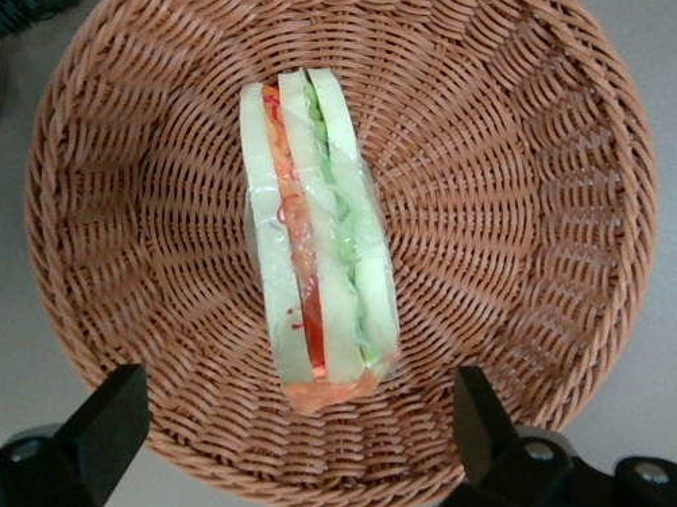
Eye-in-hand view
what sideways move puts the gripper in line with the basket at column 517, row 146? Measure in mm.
Best guess: 103 mm right.
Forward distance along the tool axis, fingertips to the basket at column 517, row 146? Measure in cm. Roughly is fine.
The basket at column 517, row 146: 12 cm.
